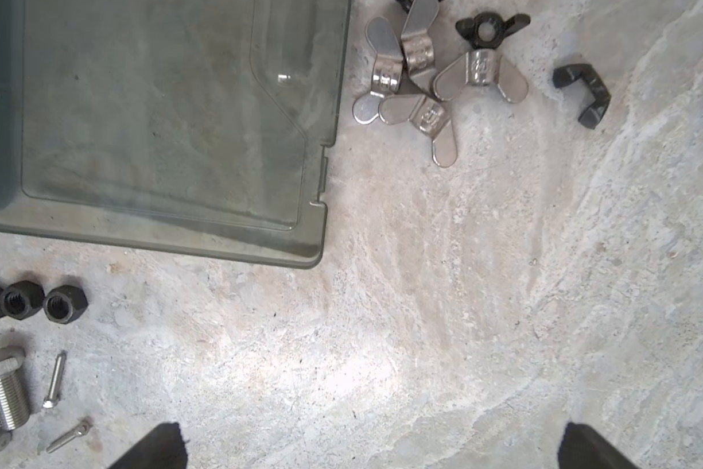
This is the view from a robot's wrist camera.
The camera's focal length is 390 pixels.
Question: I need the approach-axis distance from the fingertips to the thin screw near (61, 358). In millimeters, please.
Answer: 139 millimeters

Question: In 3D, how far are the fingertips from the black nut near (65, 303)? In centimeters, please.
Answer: 26.4 centimeters

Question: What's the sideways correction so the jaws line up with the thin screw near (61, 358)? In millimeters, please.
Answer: Left 209 millimeters

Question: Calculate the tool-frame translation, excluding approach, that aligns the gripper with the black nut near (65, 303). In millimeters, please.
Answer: Left 203 millimeters; down 75 millimeters

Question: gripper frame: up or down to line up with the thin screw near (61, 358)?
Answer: Down

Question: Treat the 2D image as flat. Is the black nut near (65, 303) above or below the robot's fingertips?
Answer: Above

